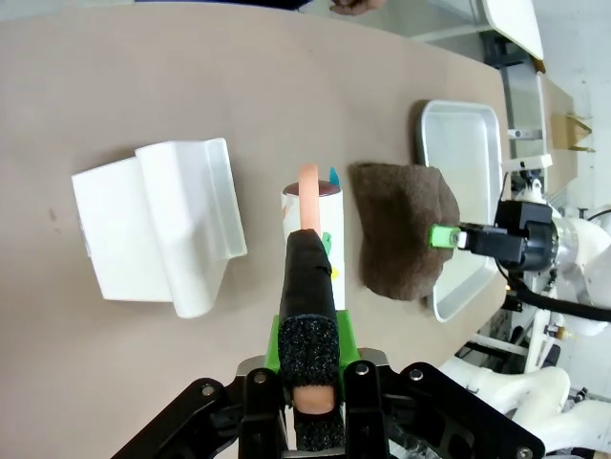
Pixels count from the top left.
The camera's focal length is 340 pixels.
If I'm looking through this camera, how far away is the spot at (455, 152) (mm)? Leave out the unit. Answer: 577
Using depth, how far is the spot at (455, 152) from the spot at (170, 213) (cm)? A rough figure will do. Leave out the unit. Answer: 54
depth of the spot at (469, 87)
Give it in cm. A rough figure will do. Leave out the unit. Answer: 60
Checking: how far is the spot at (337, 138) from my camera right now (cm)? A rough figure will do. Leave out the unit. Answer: 39
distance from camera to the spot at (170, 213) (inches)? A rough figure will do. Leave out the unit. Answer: 8
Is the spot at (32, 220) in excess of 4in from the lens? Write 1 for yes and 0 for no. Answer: 1
